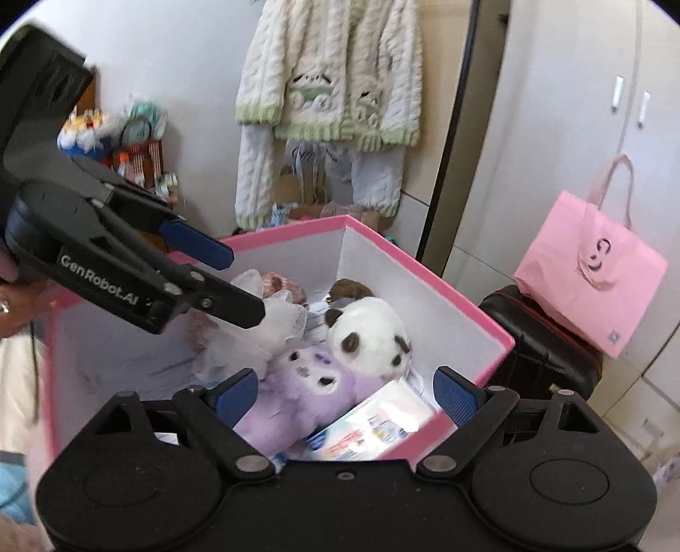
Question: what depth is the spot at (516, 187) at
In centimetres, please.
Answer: 56.7 centimetres

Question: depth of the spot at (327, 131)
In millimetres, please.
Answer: 632 millimetres

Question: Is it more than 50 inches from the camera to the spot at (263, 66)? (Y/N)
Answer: N

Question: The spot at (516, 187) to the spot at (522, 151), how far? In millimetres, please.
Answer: 81 millimetres

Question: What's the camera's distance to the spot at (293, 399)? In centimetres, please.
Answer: 17.0 centimetres

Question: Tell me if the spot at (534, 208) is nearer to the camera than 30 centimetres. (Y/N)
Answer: N

